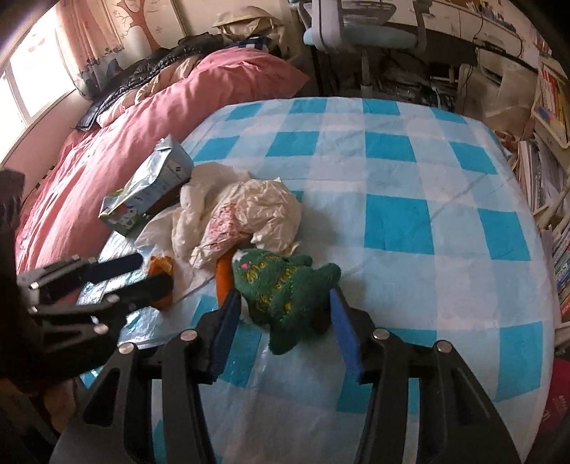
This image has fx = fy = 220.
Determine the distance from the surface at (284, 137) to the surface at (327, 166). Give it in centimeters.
About 8.4 cm
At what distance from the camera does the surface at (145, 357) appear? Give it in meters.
About 0.063 m
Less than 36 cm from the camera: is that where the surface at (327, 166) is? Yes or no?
Yes
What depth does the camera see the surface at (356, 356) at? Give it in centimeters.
About 6.6 cm
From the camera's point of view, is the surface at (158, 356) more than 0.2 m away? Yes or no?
No
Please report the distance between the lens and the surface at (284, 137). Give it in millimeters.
About 255 mm
